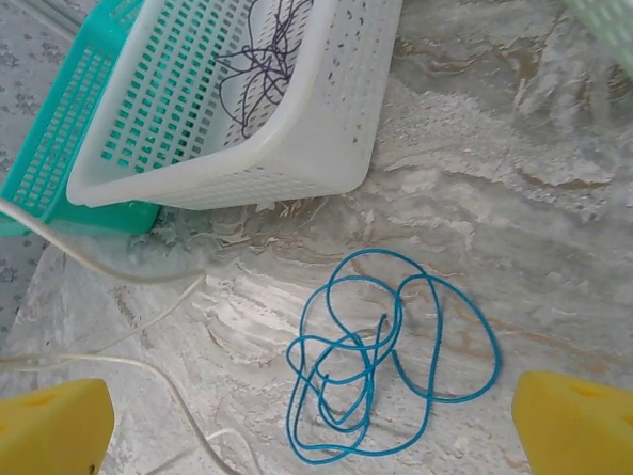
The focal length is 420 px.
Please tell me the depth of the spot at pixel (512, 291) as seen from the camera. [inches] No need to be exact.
~8 in
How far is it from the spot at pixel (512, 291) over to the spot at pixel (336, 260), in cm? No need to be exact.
~11 cm
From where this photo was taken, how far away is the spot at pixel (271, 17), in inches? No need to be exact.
~17 in
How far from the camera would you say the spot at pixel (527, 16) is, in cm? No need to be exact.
~24 cm
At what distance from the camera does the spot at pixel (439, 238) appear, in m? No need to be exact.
~0.22 m
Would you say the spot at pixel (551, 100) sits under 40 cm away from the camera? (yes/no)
yes
